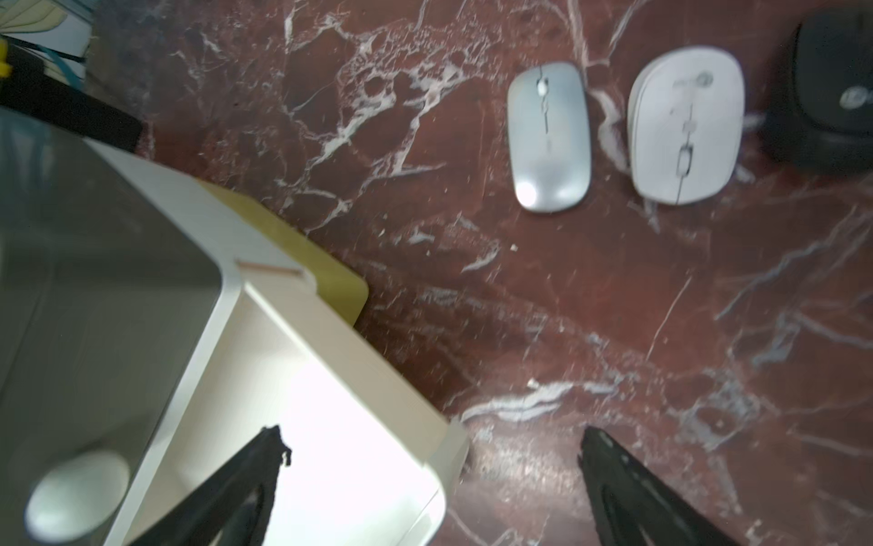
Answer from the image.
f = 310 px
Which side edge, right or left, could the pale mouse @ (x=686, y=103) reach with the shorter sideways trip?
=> right
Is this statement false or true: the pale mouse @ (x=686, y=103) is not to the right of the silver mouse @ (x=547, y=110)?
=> false
